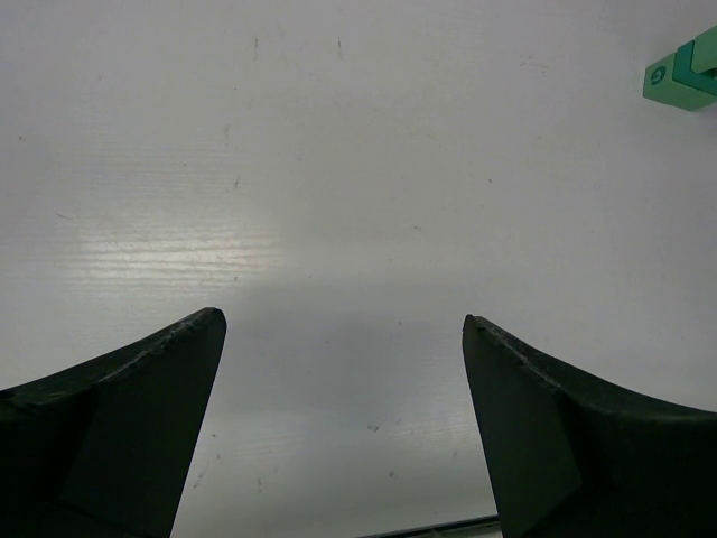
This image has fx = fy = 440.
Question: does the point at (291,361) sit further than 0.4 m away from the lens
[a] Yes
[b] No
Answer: b

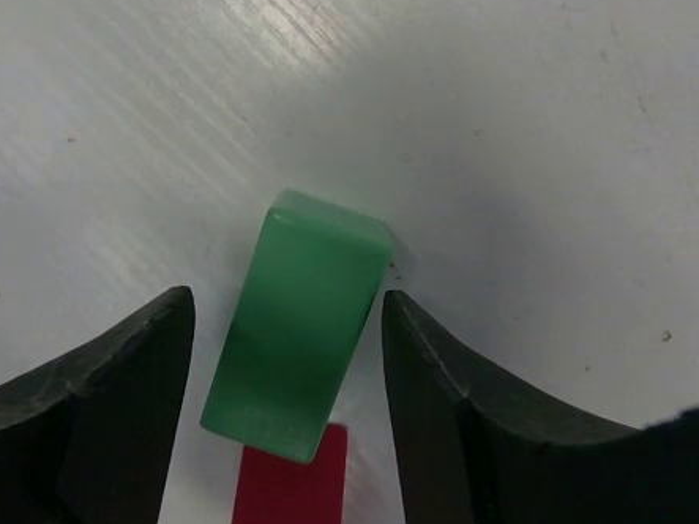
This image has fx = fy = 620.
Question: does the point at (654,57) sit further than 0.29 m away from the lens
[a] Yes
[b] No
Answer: b

